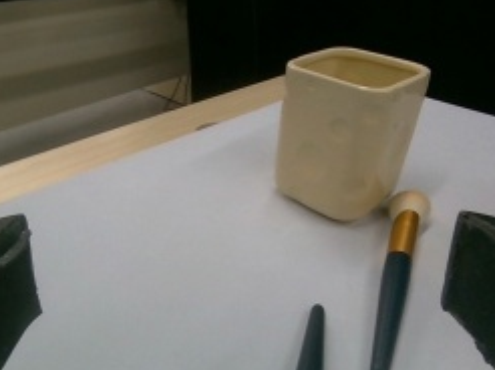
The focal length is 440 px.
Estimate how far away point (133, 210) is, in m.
0.347
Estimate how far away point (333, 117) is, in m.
0.294
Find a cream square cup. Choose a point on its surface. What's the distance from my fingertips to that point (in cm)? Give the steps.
Where the fingertips would meet: at (232, 230), depth ≈ 11.4 cm
Cream square cup: at (357, 89), depth ≈ 27.6 cm
Forward = object depth − fingertip depth = 27.6 − 11.4 = 16.2 cm
Right of the fingertips ≈ 9.3 cm
Down from the fingertips ≈ -7.9 cm
Distance = √(forward² + right² + down²) = √(16.2² + 9.3² + (-7.9)²) = 20.3 cm
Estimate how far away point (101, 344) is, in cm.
24.3
